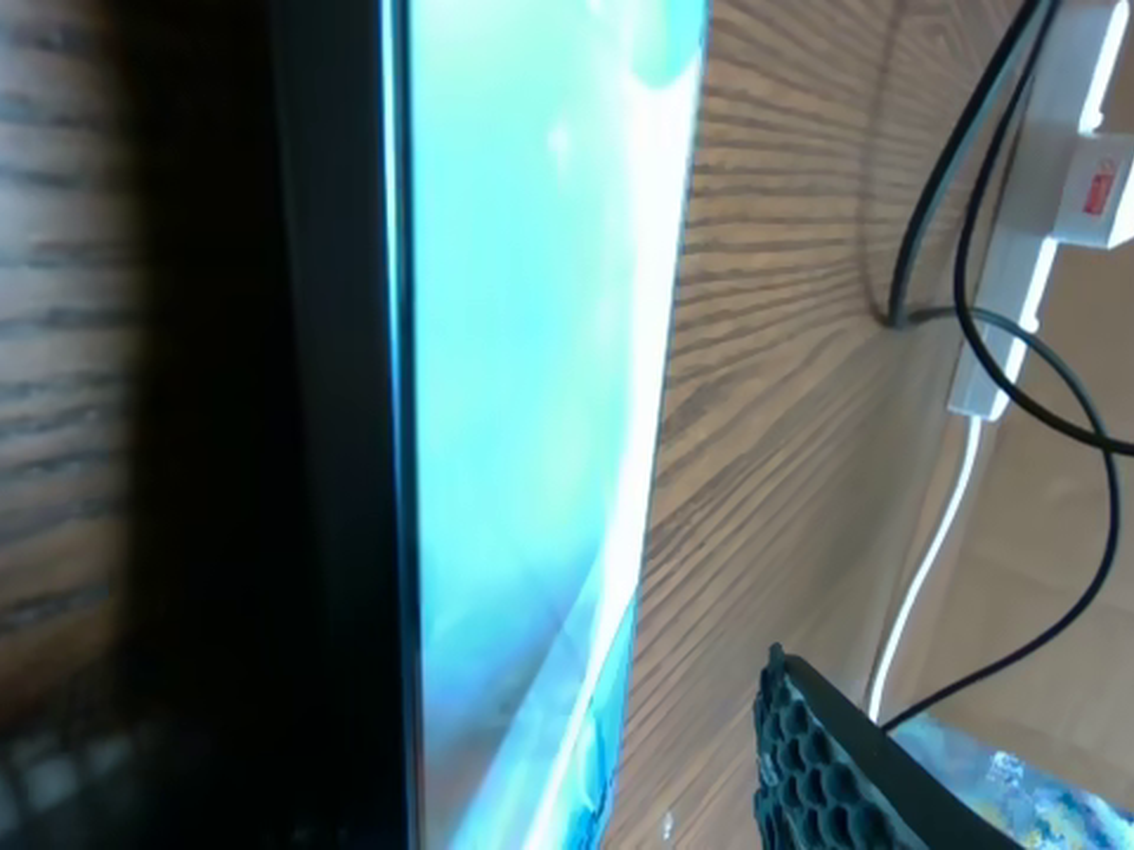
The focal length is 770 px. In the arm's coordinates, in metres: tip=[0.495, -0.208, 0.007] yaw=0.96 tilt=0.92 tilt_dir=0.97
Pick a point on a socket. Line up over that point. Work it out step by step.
Socket: at (1069, 164)
Spot straight below the gripper: (450, 637)
Offset right in the picture ≈ 0.387 m
Offset up in the picture ≈ 0.031 m
Picture right, in the arm's axes = (cos(yaw), sin(yaw)) = (cos(0.96), sin(0.96)) = (0.574, 0.819)
Picture up, in the arm's axes = (-sin(yaw), cos(yaw)) = (-0.819, 0.574)
Move = offset right * picture right + offset up * picture up = 0.387 * (0.574, 0.819) + 0.031 * (-0.819, 0.574) = (0.197, 0.335) m
New position = tip + move = (0.495, -0.208) + (0.197, 0.335) = (0.692, 0.127) m
Length of the move = sqrt(0.197^2 + 0.335^2) = 0.389 m
Already lined up (within 0.02 m)? 0.389 >= 0.02, so no
